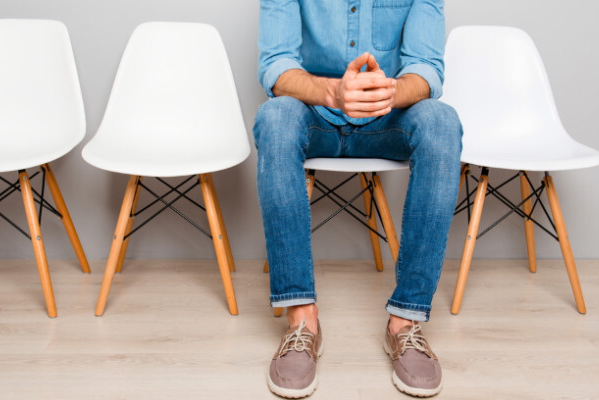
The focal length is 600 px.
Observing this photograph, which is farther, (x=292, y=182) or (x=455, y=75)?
(x=455, y=75)

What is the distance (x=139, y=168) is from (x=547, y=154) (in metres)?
1.13

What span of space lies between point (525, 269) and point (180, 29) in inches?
55.1

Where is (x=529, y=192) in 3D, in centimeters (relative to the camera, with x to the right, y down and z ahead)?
(78, -3, 206)

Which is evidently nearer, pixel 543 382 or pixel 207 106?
pixel 543 382

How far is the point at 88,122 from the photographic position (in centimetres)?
201

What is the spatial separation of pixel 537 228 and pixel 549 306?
1.49ft

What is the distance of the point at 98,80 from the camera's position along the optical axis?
1.98 m

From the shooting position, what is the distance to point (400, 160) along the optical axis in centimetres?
156

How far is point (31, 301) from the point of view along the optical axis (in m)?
1.71

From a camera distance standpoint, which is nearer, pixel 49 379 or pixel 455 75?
pixel 49 379

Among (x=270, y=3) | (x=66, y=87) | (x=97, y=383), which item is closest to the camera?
(x=97, y=383)

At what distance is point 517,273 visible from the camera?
204cm

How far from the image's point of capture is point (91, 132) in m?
2.02

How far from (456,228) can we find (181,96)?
3.48 feet

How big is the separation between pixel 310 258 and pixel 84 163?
1.04 meters

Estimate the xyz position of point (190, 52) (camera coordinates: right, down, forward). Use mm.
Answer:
(-344, -465, 1862)

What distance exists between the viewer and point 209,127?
1839mm

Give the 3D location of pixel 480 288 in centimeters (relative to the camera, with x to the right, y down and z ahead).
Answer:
(56, 28, 190)

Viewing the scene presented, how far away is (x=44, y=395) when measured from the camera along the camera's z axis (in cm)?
125

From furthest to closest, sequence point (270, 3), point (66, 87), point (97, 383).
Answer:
1. point (66, 87)
2. point (270, 3)
3. point (97, 383)

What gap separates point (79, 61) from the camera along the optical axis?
1961 mm

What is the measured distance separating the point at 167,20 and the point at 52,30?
37 cm
